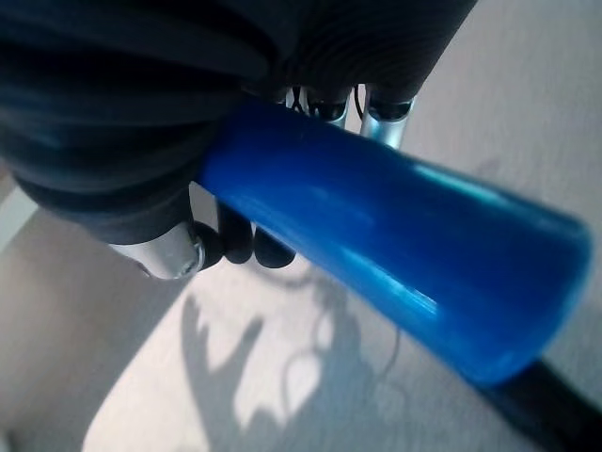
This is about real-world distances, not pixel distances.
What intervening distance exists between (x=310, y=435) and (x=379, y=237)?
0.334 metres

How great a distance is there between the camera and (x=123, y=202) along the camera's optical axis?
64 mm

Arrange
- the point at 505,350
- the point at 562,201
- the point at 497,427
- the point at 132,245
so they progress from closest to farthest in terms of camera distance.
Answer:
the point at 505,350
the point at 132,245
the point at 497,427
the point at 562,201

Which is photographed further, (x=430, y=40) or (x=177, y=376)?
(x=177, y=376)

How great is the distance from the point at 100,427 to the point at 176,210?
37.4 centimetres

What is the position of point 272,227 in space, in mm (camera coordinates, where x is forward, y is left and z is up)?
(83, 4, 4)

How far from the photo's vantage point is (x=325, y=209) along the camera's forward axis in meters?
0.071

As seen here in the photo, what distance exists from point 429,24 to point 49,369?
0.474 m

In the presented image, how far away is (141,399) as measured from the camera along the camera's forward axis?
33.3 cm

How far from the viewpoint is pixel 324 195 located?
0.233 ft

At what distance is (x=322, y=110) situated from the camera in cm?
10.4

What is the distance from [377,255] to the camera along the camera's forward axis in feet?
0.217

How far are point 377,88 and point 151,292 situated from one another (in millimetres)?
352

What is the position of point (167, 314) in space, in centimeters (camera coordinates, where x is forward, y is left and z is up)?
(35.0, 14.0, -8.8)

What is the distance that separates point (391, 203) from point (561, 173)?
441mm

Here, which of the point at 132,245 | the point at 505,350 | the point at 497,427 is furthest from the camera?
the point at 497,427

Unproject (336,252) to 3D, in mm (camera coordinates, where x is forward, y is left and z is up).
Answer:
(72, -12, -3)

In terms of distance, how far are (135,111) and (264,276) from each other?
1.066ft

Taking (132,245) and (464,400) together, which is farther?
(464,400)

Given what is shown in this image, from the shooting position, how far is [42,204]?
0.064 meters

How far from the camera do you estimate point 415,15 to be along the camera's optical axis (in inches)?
2.48

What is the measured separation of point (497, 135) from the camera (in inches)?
15.60

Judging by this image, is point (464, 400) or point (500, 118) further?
point (500, 118)
